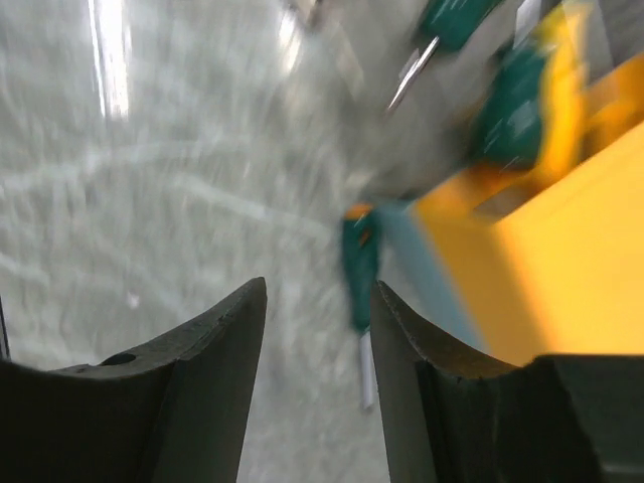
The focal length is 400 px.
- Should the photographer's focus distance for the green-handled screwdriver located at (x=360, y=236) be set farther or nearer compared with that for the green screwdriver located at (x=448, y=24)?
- farther
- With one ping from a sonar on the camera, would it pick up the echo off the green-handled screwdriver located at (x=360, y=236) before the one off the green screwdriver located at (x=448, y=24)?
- no
